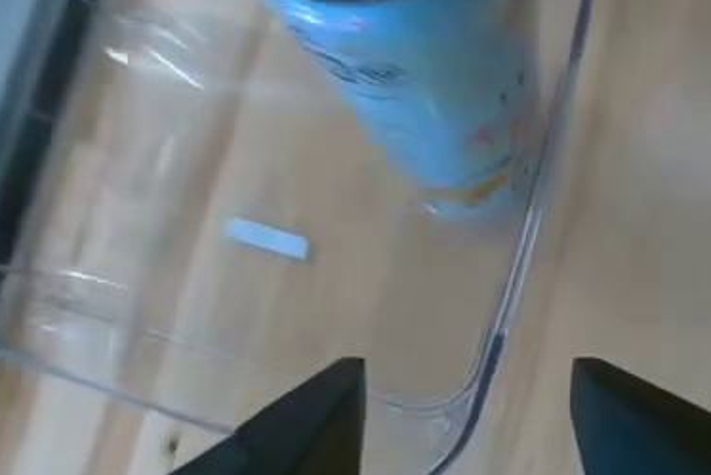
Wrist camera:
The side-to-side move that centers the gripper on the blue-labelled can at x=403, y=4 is 1.3 cm left.
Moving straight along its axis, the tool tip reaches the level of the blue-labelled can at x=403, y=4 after 1.5 cm.
